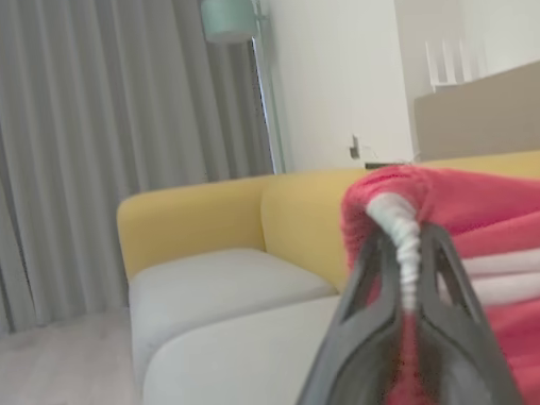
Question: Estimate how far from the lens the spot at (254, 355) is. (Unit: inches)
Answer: It's about 40.2 in away.

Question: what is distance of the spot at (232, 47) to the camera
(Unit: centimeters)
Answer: The camera is 344.3 cm from the spot at (232, 47).

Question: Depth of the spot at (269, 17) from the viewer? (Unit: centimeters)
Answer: Maybe 305.8 cm.

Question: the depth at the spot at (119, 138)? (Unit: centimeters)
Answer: The depth is 329.5 cm.

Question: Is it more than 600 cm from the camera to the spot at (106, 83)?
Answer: no

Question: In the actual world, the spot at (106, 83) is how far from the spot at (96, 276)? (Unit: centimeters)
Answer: Roughly 110.4 cm in a straight line.

